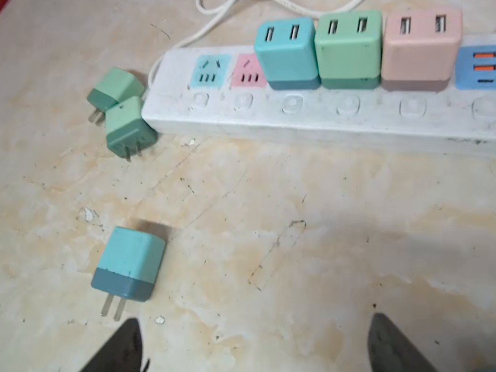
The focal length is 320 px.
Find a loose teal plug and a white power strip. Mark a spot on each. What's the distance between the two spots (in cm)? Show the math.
Loose teal plug: at (128, 265), depth ~ 23.8 cm
White power strip: at (346, 121), depth ~ 22.6 cm
Difference in the image plane ~ 18.8 cm
Depth difference = 23.8 - 22.6 = 1.2 cm
Straight-line distance = sqrt(difference in the image plane**2 + depth difference**2) = sqrt(18.8**2 + 1.2**2) = 18.8 cm
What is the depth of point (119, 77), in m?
0.337
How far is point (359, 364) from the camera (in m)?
0.190
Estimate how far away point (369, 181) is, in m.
0.233
